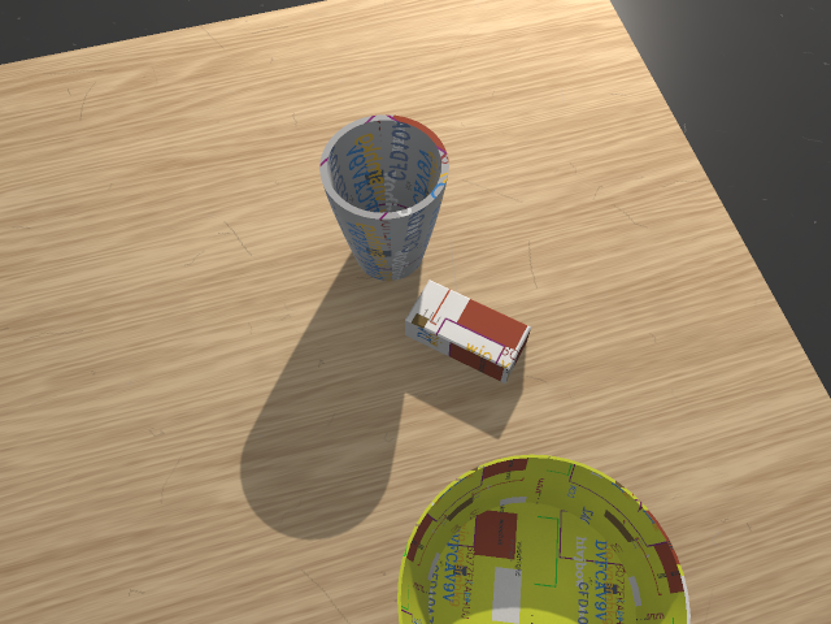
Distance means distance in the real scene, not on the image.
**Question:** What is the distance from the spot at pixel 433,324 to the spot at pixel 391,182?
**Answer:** roughly 8 cm

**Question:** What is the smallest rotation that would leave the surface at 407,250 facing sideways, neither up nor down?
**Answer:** roughly 9 deg

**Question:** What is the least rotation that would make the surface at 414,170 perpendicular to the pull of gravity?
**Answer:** roughly 82 deg

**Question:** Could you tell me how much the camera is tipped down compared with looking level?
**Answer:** roughly 63 deg

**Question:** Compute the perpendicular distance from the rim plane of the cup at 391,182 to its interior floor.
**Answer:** roughly 7 cm

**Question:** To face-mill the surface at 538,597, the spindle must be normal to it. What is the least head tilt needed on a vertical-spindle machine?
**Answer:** roughly 0 deg

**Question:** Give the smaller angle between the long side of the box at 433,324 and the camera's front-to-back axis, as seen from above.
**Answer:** roughly 62 deg

